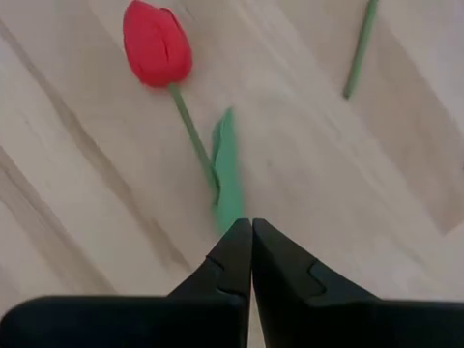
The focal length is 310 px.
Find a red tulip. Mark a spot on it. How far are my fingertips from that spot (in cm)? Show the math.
Where the fingertips would meet: pixel (252, 228), depth ≈ 10.9 cm
Red tulip: pixel (158, 48), depth ≈ 15.9 cm
Forward = object depth - fingertip depth = 15.9 - 10.9 = 5.0 cm
Right of the fingertips ≈ -4.4 cm
Down from the fingertips ≈ -8.4 cm
Total distance = √(forward² + right² + down²) = √(5.0² + (-4.4)² + (-8.4)²) = 10.7 cm
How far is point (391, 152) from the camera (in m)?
0.193
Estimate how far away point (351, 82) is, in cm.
19.0
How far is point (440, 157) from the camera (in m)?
0.194
